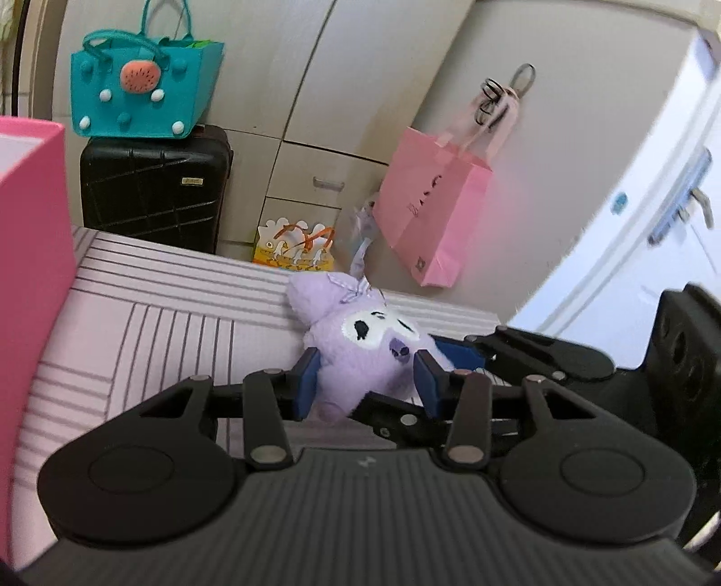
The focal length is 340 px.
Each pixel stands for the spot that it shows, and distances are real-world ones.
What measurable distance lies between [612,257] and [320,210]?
843 mm

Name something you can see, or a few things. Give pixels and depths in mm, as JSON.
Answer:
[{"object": "purple plush", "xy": [370, 352], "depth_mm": 152}, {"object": "striped desk", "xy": [149, 325], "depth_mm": 180}]

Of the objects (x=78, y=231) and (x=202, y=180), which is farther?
(x=202, y=180)

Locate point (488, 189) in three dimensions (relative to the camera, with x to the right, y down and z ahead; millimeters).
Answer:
(246, -177, 621)

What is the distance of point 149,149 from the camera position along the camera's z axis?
548 millimetres

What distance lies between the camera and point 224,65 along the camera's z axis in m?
0.642

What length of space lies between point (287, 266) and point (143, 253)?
2.578 ft

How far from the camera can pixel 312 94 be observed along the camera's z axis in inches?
30.49

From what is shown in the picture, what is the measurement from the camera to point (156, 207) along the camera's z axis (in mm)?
624

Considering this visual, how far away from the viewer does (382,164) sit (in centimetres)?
99.7

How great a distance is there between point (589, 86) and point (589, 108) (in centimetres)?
4.6

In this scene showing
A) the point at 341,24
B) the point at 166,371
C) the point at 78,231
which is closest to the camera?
the point at 166,371

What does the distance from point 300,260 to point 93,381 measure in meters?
0.867

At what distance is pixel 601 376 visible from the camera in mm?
145

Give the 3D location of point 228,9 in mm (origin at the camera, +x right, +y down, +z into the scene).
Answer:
(-315, -623, 541)

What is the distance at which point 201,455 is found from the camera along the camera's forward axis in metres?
0.054

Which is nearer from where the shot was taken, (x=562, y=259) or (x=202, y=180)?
(x=562, y=259)

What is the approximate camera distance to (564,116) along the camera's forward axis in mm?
456
